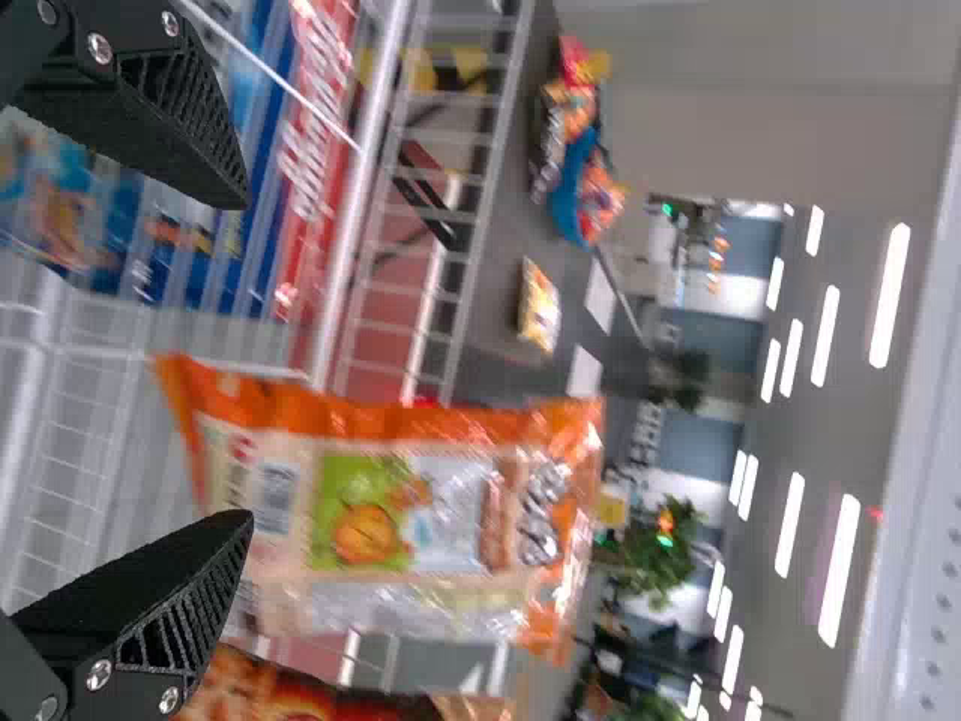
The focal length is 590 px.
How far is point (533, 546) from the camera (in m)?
0.311
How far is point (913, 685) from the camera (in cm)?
27.9
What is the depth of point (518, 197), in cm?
128.6
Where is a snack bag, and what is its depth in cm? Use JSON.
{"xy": [418, 521], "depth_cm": 29.3}
